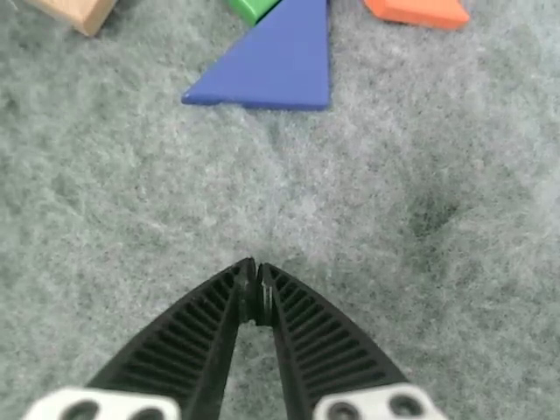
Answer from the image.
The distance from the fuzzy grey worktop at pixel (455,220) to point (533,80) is 7 cm.
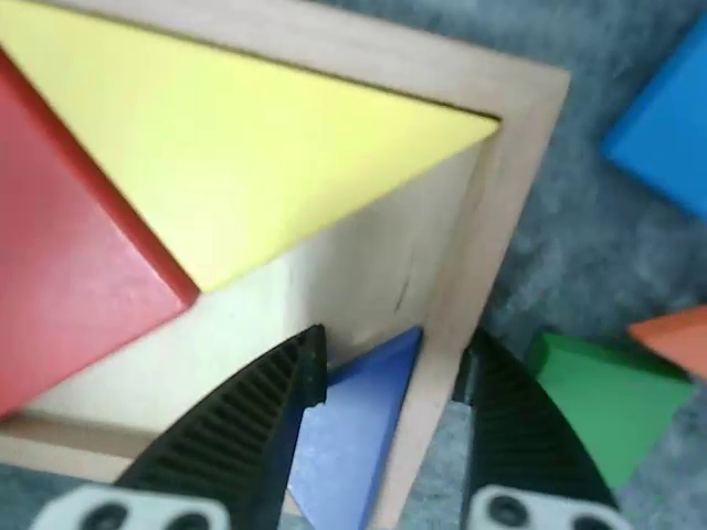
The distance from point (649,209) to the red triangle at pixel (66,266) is 13 cm.
